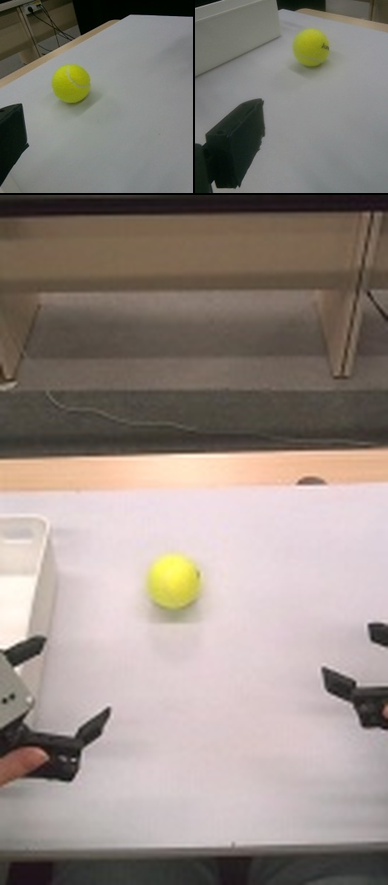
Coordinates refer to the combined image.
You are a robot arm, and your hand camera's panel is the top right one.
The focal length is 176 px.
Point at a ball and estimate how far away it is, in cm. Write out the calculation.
Location: (311, 46)
Edge pixels: (303, 31), (319, 64)
Size in pixels = √((319 - 303)² + (64 - 31)²) = 37 px
Real size ≈ 6.4 cm
Distance from the camera = focal length · real size / size in pixels = 176 · 6.4 / 37 = 30.4 cm
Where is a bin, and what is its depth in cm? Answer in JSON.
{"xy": [213, 38], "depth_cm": 33.3}
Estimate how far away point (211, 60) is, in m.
0.349
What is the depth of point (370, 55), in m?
0.343
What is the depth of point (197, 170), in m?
0.050
